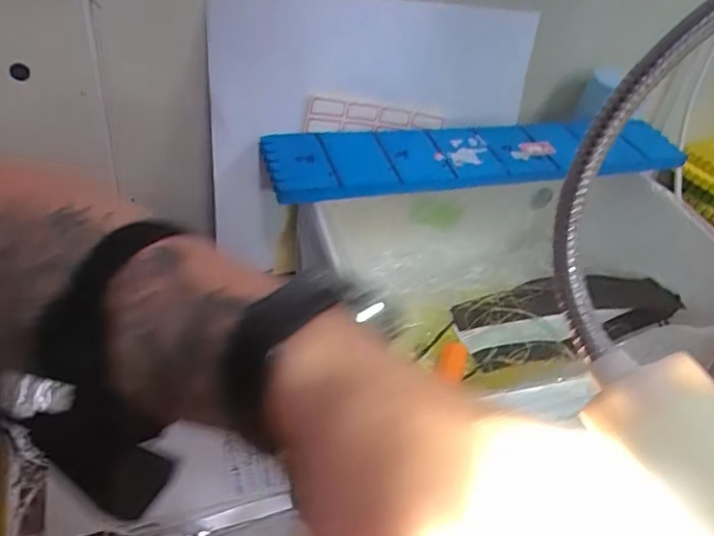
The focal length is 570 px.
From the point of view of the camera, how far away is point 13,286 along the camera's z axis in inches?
9.27

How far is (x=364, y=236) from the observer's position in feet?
1.513

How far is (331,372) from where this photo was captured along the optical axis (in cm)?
16.5

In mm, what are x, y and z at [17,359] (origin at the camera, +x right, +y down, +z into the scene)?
(-149, 40, 252)

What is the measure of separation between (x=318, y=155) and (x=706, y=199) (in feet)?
1.644

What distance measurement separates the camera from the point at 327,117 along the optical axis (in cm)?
43.0

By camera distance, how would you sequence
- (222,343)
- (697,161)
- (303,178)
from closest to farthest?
1. (222,343)
2. (303,178)
3. (697,161)

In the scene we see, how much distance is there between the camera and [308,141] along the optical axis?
1.389ft

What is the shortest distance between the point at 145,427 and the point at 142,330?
0.067 m

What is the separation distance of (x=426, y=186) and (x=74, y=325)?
0.255 metres

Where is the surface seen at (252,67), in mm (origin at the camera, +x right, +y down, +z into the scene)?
(-73, -142, 404)

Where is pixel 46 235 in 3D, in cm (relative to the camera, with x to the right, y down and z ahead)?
(-13.0, -1.4, 24.0)

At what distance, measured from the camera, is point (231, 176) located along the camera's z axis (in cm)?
41.6

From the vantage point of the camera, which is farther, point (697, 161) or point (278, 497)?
point (697, 161)

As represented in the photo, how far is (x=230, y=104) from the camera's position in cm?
46.3

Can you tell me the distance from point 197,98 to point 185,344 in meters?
0.328

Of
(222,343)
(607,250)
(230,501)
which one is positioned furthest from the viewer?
(607,250)

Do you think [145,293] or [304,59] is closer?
[145,293]

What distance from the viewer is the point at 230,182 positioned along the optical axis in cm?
42.2

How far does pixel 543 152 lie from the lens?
0.455 m

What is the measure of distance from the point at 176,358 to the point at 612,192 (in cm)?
38.7

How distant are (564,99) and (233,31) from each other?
350 mm

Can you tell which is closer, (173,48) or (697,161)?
(173,48)
